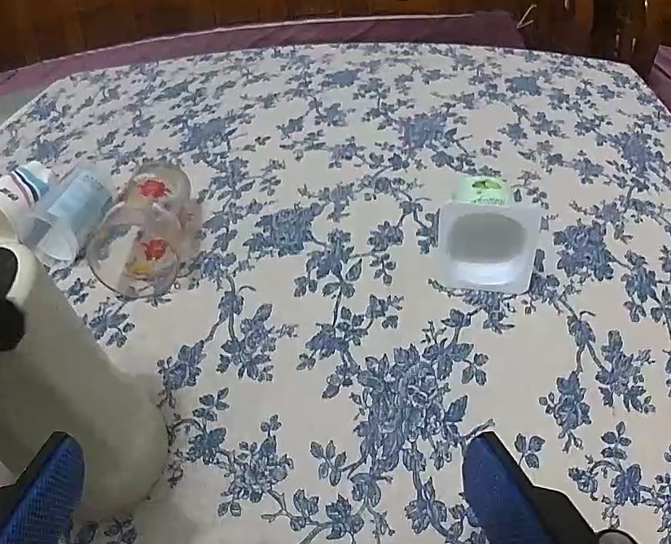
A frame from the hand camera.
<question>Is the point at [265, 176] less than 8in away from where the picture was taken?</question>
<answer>No</answer>
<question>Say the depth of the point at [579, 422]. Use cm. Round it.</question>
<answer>24cm</answer>
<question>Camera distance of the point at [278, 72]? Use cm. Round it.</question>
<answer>64cm</answer>
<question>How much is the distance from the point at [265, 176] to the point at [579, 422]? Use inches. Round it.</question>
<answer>13in</answer>
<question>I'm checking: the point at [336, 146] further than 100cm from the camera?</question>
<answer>No</answer>
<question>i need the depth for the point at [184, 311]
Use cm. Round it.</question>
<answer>33cm</answer>
